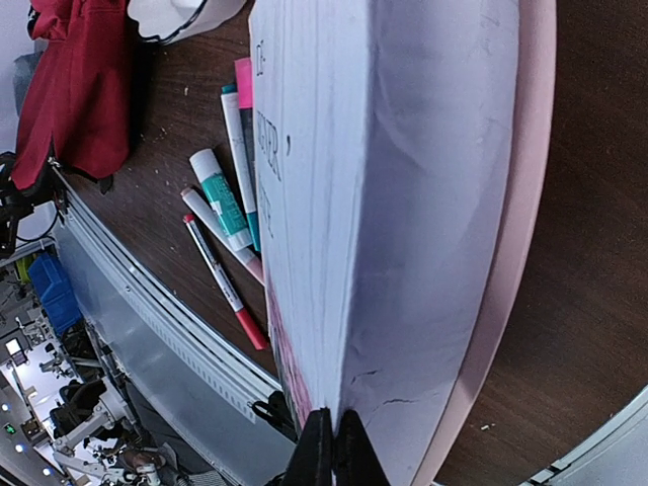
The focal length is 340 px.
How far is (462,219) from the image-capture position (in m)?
0.066

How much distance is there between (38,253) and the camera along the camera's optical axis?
2.760 feet

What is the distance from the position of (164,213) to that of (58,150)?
0.136m

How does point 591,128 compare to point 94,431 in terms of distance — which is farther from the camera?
point 94,431

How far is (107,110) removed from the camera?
0.241 metres

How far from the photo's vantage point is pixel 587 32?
10.2 centimetres

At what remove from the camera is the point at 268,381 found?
339mm

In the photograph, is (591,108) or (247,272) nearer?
(591,108)

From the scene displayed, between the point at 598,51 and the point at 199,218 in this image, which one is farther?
the point at 199,218

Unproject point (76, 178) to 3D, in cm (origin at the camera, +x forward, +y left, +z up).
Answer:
(49.8, 45.7, 11.3)

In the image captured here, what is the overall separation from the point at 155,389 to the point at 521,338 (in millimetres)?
761

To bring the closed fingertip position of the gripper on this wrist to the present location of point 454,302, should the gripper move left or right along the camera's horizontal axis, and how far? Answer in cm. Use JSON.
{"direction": "right", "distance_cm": 2.7}

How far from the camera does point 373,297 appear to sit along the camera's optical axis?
0.221ft

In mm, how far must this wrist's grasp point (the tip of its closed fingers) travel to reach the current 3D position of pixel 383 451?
24

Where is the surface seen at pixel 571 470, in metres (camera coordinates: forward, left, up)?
(0.177, -0.188, -0.178)

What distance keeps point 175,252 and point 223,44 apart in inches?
9.00

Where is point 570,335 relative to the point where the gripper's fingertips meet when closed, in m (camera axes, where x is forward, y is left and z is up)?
(0.063, -0.134, 0.001)

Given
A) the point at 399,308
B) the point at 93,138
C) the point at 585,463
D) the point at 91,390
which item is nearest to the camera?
the point at 399,308

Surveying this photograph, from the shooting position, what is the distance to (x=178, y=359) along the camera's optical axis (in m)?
0.472

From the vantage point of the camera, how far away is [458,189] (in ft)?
0.207

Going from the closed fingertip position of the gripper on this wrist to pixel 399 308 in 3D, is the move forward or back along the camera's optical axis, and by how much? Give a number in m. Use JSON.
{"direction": "back", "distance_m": 0.021}

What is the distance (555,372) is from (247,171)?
241mm

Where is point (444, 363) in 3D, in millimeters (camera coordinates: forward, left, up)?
(84, -31, -33)

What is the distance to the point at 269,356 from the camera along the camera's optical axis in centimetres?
32.1

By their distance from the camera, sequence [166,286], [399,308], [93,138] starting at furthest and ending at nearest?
[166,286]
[93,138]
[399,308]

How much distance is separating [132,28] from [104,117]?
0.269ft

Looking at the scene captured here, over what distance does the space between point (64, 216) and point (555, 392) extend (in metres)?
0.903
